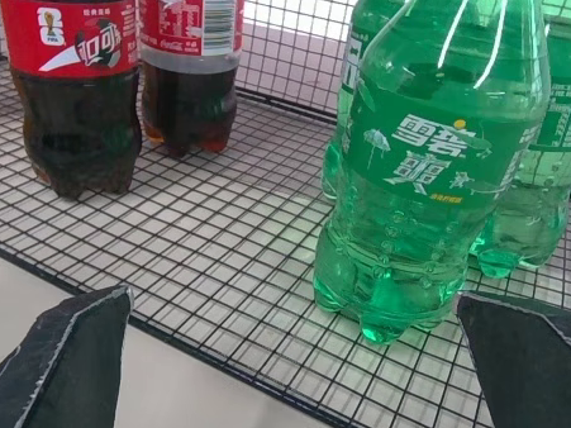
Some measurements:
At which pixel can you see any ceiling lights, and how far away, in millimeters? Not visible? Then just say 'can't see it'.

can't see it

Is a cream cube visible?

No

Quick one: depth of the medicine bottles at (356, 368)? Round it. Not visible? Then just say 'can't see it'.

can't see it

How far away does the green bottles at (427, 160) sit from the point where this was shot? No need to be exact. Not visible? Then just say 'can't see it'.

172mm

